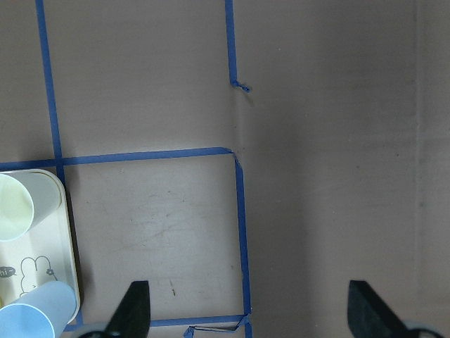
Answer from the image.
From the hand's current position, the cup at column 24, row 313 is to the left.
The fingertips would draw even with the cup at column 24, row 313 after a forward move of 24.8 centimeters.
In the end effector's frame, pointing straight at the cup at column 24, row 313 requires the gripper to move down.
